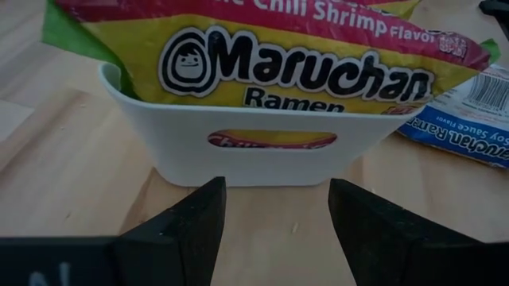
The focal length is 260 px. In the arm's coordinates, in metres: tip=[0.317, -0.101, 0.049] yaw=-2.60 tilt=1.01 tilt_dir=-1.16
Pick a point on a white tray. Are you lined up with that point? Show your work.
White tray: pixel (262, 155)
Where the gripper would land, going straight down: (256, 233)
Gap right in the image ≈ -0.006 m (measured parallel to the ground, though from here the point appears right of the landing spot)
Gap up in the image ≈ 0.020 m
Image right, in the arm's axes = (cos(yaw), sin(yaw)) = (cos(-2.60), sin(-2.60)) = (-0.857, -0.516)
Image up, in the arm's axes = (-sin(yaw), cos(yaw)) = (0.516, -0.857)
Move = gap right · image right + gap up · image up = -0.006 · (-0.857, -0.516) + 0.020 · (0.516, -0.857) = (0.015, -0.014) m
Target = tip + move = (0.317, -0.101) + (0.015, -0.014) = (0.332, -0.115) m
Length of the move = √(0.015² + (-0.014)²) = 0.021 m
Lined up (within 0.02 m)? 0.021 ≥ 0.02, so no
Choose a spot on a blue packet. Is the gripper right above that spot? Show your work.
Blue packet: pixel (469, 119)
Where the gripper would land, going straight down: (256, 233)
Gap right in the image ≈ 0.161 m
Gap up in the image ≈ 0.083 m
Image right, in the arm's axes = (cos(yaw), sin(yaw)) = (cos(-2.60), sin(-2.60)) = (-0.857, -0.516)
Image up, in the arm's axes = (-sin(yaw), cos(yaw)) = (0.516, -0.857)
Move = gap right · image right + gap up · image up = 0.161 · (-0.857, -0.516) + 0.083 · (0.516, -0.857) = (-0.095, -0.154) m
Target = tip + move = (0.317, -0.101) + (-0.095, -0.154) = (0.222, -0.255) m
Length of the move = √((-0.095)² + (-0.154)²) = 0.181 m
Lined up (within 0.02 m)? 0.181 ≥ 0.02, so no
